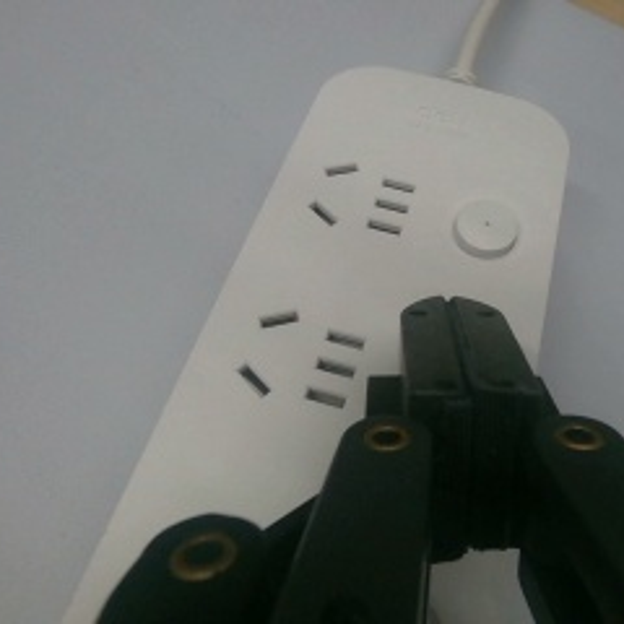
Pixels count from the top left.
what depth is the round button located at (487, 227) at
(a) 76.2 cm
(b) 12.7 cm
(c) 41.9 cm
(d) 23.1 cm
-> (b) 12.7 cm
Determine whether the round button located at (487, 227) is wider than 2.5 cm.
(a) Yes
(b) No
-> (b) No
